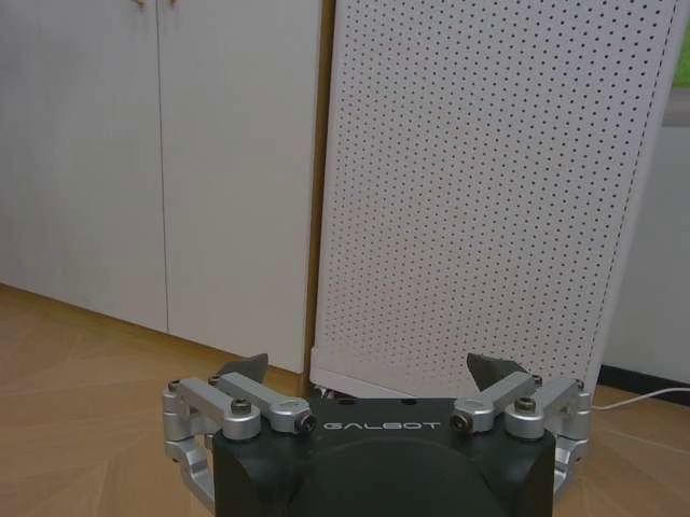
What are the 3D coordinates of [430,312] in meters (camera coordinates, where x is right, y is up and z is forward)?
(0.153, -0.087, 0.787)

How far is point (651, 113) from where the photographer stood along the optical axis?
0.60m

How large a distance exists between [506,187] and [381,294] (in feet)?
0.97

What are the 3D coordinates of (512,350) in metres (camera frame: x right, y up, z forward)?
(0.288, -0.149, 0.742)

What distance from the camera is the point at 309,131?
0.80 metres

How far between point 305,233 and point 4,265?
3.413ft

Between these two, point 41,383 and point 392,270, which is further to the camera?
point 41,383

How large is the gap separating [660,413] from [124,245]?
4.528 ft

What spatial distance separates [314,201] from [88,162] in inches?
24.54

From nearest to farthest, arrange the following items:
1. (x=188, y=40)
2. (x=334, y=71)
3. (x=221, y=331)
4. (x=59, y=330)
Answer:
(x=334, y=71) → (x=188, y=40) → (x=221, y=331) → (x=59, y=330)

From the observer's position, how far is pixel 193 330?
40.21 inches

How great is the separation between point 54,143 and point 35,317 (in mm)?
523

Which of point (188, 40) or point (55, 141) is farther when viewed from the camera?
point (55, 141)

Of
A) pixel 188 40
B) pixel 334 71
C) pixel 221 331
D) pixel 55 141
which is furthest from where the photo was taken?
pixel 55 141

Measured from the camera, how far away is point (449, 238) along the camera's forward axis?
746 millimetres

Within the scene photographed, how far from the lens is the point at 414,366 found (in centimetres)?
82.3

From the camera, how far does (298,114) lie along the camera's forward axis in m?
0.80

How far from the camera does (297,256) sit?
2.844ft

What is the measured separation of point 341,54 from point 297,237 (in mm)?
350

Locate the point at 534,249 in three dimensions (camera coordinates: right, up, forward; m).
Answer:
(0.306, 0.027, 0.695)

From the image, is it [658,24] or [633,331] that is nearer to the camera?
[658,24]

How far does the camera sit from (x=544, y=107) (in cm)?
64.9

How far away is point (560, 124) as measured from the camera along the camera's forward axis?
2.120ft
